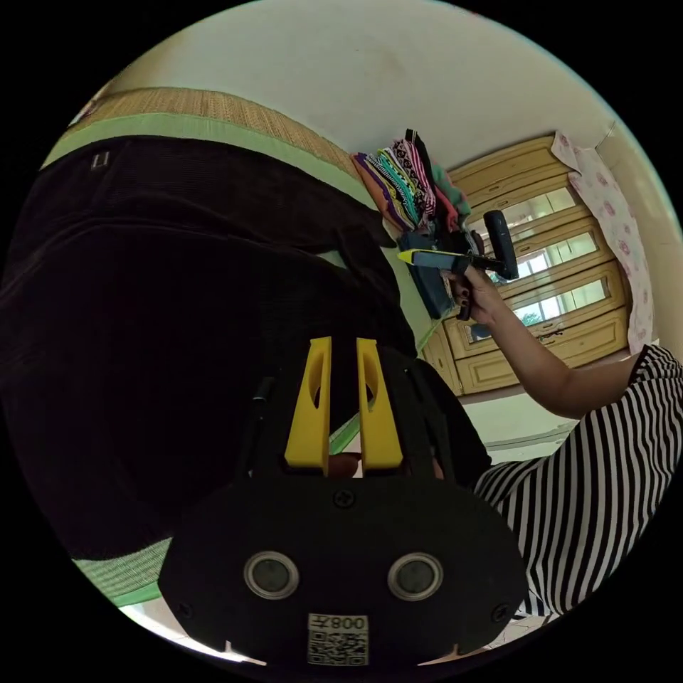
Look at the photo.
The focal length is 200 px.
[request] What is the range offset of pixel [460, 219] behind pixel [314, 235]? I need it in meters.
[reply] 0.734 meters.
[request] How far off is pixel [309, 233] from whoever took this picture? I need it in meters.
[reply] 0.357 meters.
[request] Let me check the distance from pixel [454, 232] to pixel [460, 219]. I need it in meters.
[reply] 0.108 meters.
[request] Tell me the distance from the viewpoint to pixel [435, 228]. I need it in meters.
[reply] 1.224 meters.
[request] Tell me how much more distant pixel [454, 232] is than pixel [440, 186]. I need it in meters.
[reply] 0.201 meters.
